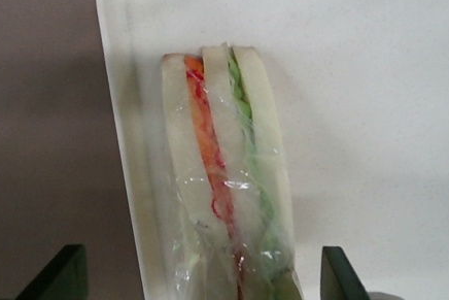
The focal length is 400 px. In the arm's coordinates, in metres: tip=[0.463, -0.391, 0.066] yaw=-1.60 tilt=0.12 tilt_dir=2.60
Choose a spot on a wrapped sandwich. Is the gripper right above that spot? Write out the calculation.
Wrapped sandwich: at (232, 211)
Spot straight below the gripper: (206, 251)
Offset right in the picture ≈ 0.010 m
Offset up in the picture ≈ 0.017 m
Picture right, in the arm's axes = (cos(yaw), sin(yaw)) = (cos(-1.60), sin(-1.60)) = (-0.029, -1.000)
Picture up, in the arm's axes = (-sin(yaw), cos(yaw)) = (1.000, -0.029)
Move = offset right × picture right + offset up × picture up = 0.010 × (-0.029, -1.000) + 0.017 × (1.000, -0.029) = (0.017, -0.010) m
Target = tip + move = (0.463, -0.391) + (0.017, -0.010) = (0.480, -0.401) m
Length of the move = √(0.017² + (-0.010)²) = 0.01972 m
Lined up (within 0.02 m)? 0.01972 < 0.02, so yes
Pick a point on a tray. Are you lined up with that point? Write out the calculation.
Tray: at (418, 77)
Spot straight below the gripper: (206, 251)
Offset right in the picture ≈ 0.102 m
Offset up in the picture ≈ 0.062 m
Picture right, in the arm's axes = (cos(yaw), sin(yaw)) = (cos(-1.60), sin(-1.60)) = (-0.029, -1.000)
Picture up, in the arm's axes = (-sin(yaw), cos(yaw)) = (1.000, -0.029)
Move = offset right × picture right + offset up × picture up = 0.102 × (-0.029, -1.000) + 0.062 × (1.000, -0.029) = (0.059, -0.104) m
Target = tip + move = (0.463, -0.391) + (0.059, -0.104) = (0.522, -0.495) m
Length of the move = √(0.059² + (-0.104)²) = 0.120 m
Lined up (within 0.02 m)? 0.120 ≥ 0.02, so no
